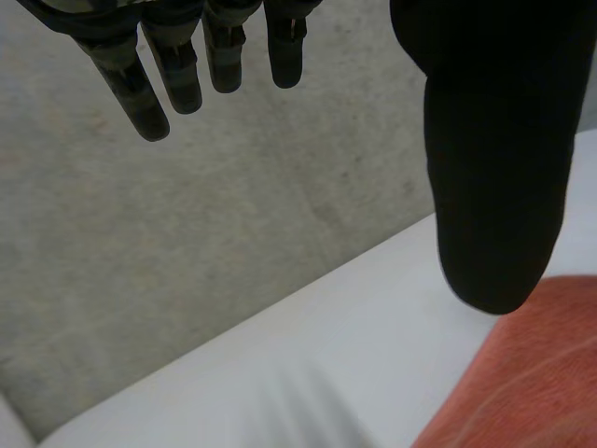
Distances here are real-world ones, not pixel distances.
<question>How far is the spot at (292,111) located from the spot at (440,374)?</question>
<answer>The spot at (292,111) and the spot at (440,374) are 50.4 centimetres apart.</answer>
<question>Straight-line distance, the spot at (340,62) to the spot at (424,216)?</question>
<answer>The 3D distance between the spot at (340,62) and the spot at (424,216) comes to 34.6 centimetres.</answer>
<question>does the spot at (424,216) exceed 60 centimetres in distance from the camera</question>
<answer>yes</answer>
<question>Tell me the distance from the camera to the spot at (292,111).</question>
<answer>The spot at (292,111) is at a depth of 66.5 centimetres.</answer>
<question>Next, the distance between the spot at (173,342) and the spot at (384,403).</question>
<answer>As the crow flies, the spot at (173,342) to the spot at (384,403) is 43.7 centimetres.</answer>
<question>More than 60 centimetres between the camera and the spot at (384,403)?</question>
<answer>no</answer>
